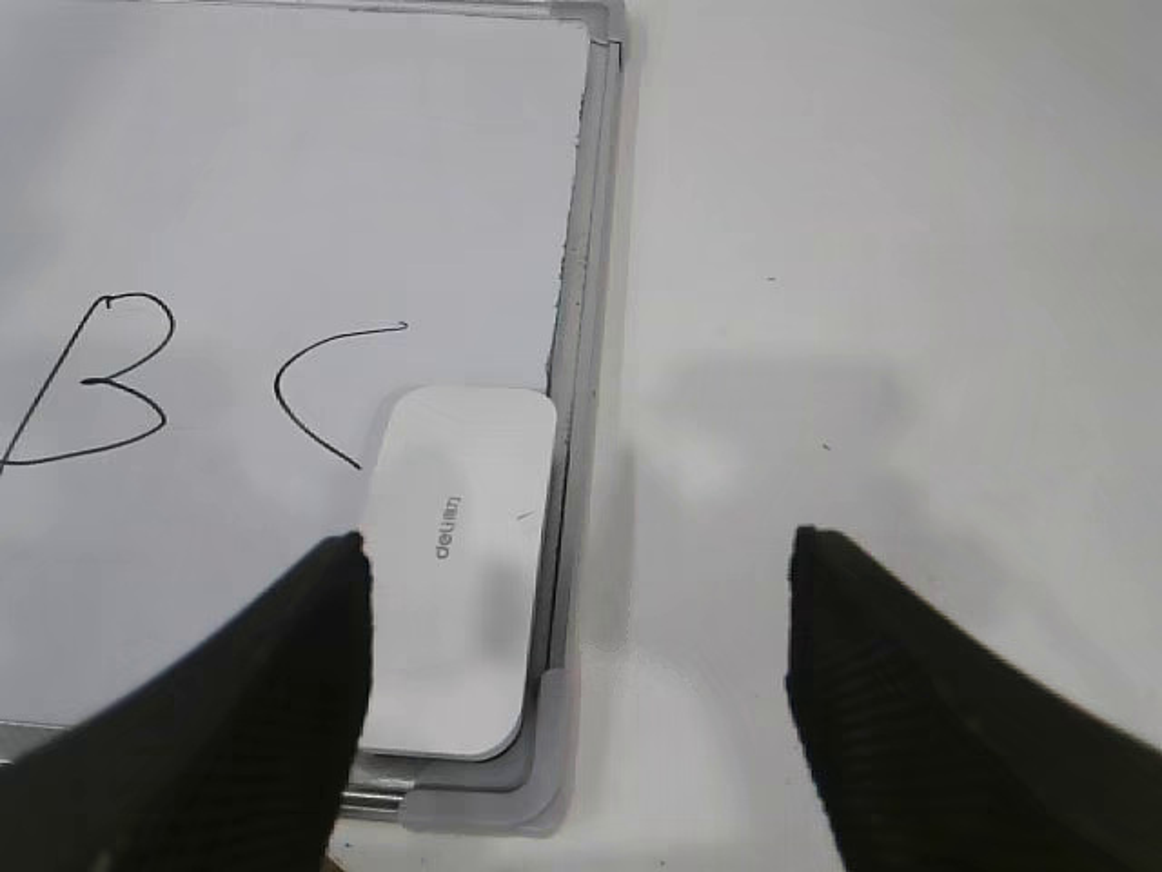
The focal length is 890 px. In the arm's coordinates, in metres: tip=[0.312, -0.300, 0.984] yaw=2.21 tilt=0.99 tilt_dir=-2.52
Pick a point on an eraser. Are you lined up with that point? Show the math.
Eraser: pixel (458, 565)
Going straight down, the gripper lands at: (554, 806)
Error right in the image ≈ -0.031 m
Error up in the image ≈ 0.069 m
Image right, in the arm's axes = (cos(yaw), sin(yaw)) = (cos(2.21), sin(2.21)) = (-0.597, 0.803)
Image up, in the arm's axes = (-sin(yaw), cos(yaw)) = (-0.803, -0.597)
Move = error right × image right + error up × image up = -0.031 × (-0.597, 0.803) + 0.069 × (-0.803, -0.597) = (-0.037, -0.066) m
New position = tip + move = (0.312, -0.300) + (-0.037, -0.066) = (0.275, -0.366) m
Distance to move = √((-0.037)² + (-0.066)²) = 0.076 m
Lined up (within 0.02 m)? 0.076 ≥ 0.02, so no
